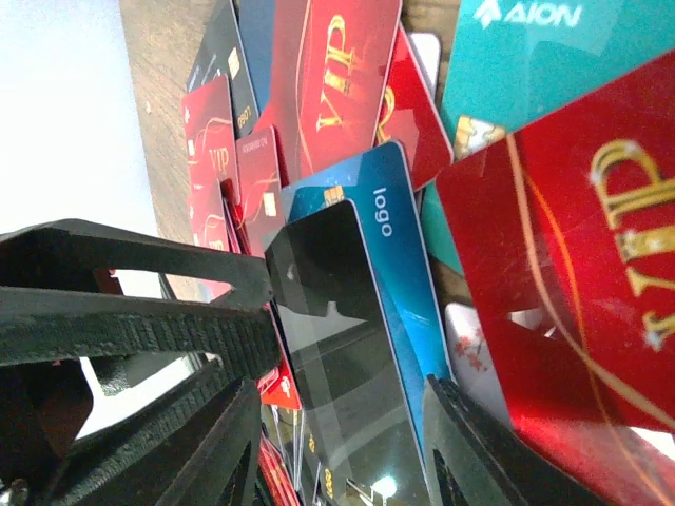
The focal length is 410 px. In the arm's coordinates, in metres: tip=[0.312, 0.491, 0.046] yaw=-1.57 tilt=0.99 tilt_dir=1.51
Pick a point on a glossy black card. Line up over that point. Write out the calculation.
Glossy black card: pixel (327, 316)
Going straight down, the gripper lands at: (402, 373)
Offset right in the picture ≈ -0.033 m
Offset up in the picture ≈ 0.001 m
Picture right, in the arm's axes = (cos(yaw), sin(yaw)) = (cos(-1.57), sin(-1.57)) = (0.001, -1.000)
Picture up, in the arm's axes = (-sin(yaw), cos(yaw)) = (1.000, 0.001)
Move = offset right × picture right + offset up × picture up = -0.033 × (0.001, -1.000) + 0.001 × (1.000, 0.001) = (0.001, 0.033) m
New position = tip + move = (0.312, 0.491) + (0.001, 0.033) = (0.313, 0.524) m
Distance to move = √(0.001² + 0.033²) = 0.033 m
Lined up before the move (within 0.02 m)? 0.033 ≥ 0.02, so no
